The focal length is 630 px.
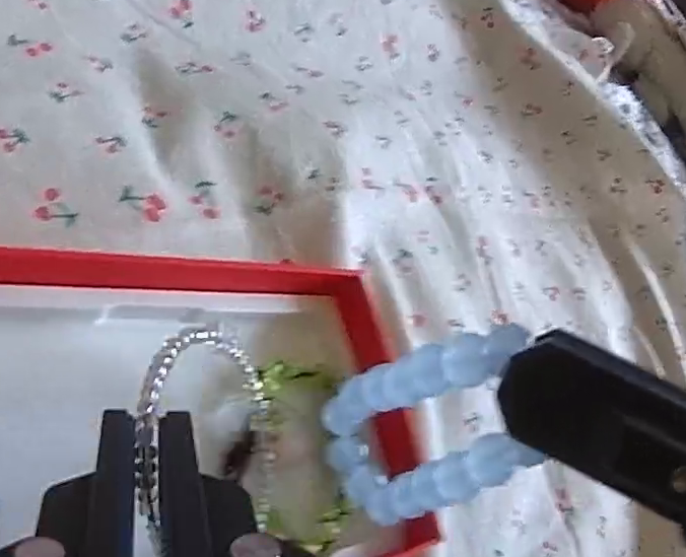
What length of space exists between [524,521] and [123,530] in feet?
0.866

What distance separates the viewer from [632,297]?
18.70 inches

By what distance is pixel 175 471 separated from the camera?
0.095 metres

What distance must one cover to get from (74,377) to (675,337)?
1.557ft

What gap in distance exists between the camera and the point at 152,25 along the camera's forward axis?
0.913 ft

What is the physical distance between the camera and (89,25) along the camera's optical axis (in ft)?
0.825

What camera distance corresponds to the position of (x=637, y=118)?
1.930 ft

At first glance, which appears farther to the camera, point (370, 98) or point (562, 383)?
point (370, 98)

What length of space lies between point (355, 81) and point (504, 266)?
14.2 centimetres

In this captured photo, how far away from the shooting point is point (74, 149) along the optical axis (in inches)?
8.39

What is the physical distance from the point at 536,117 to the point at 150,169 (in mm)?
365

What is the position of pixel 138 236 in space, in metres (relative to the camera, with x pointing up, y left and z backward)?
(0.015, 0.074, -0.217)

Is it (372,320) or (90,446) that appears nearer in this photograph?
(90,446)

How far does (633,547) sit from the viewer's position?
1.155 feet

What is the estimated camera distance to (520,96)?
49.0cm

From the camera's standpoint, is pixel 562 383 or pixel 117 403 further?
pixel 117 403

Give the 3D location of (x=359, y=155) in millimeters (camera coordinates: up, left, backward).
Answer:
(60, -10, -307)

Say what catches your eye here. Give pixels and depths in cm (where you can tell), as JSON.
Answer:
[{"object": "clear bead strand", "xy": [169, 360]}, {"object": "red box", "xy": [58, 266], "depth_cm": 14.1}, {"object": "blue bead bracelet", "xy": [383, 427]}, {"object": "green bead bracelet", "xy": [302, 447]}, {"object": "bed", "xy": [68, 42], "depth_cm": 23.9}]
